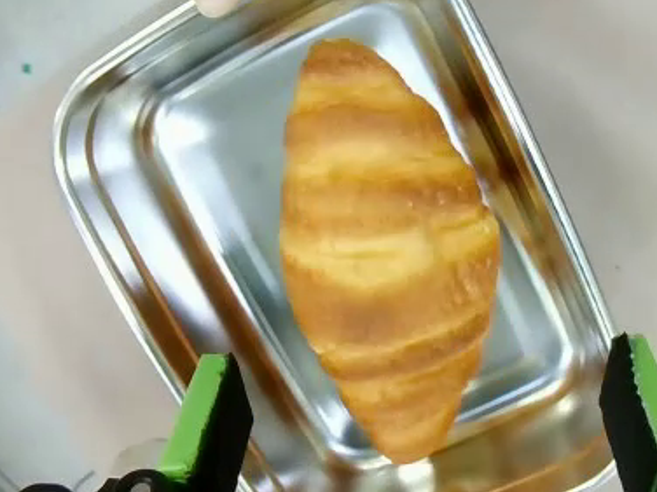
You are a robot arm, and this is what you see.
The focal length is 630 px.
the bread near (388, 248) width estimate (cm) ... 6.6
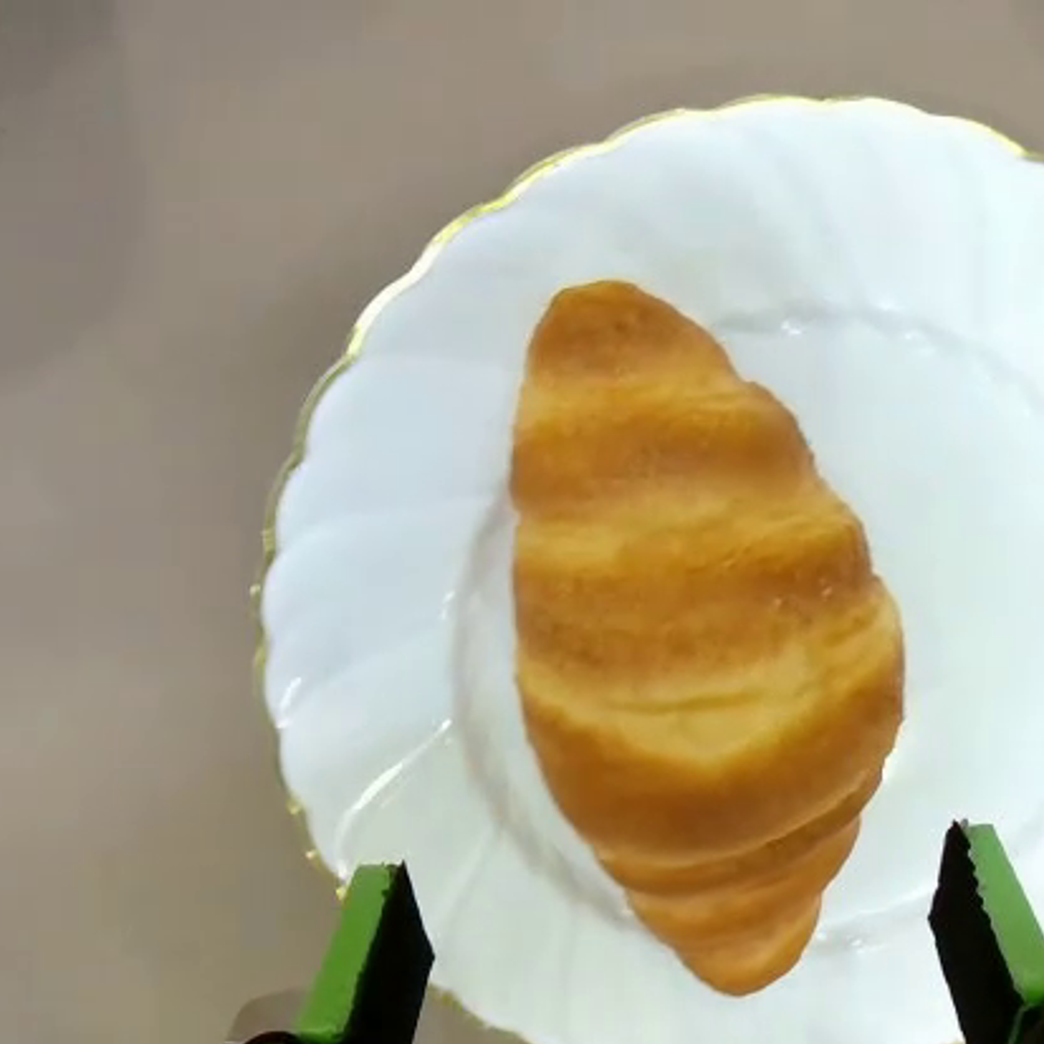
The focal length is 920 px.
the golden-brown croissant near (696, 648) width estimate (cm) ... 6.7
